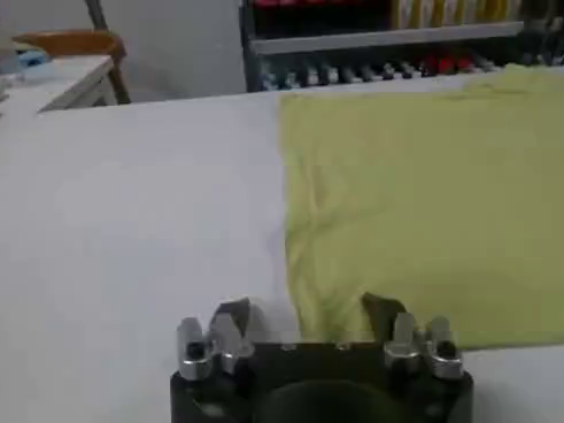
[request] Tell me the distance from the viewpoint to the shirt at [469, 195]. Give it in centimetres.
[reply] It's 32 cm away.
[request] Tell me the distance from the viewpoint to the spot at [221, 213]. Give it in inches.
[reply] It's 13 in away.
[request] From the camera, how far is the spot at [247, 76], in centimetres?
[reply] That's 118 cm.
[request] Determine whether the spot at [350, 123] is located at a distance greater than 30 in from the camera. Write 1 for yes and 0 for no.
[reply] 0
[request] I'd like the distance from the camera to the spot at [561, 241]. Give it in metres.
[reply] Approximately 0.26 m.
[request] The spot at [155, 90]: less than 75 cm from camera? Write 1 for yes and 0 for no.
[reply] 0
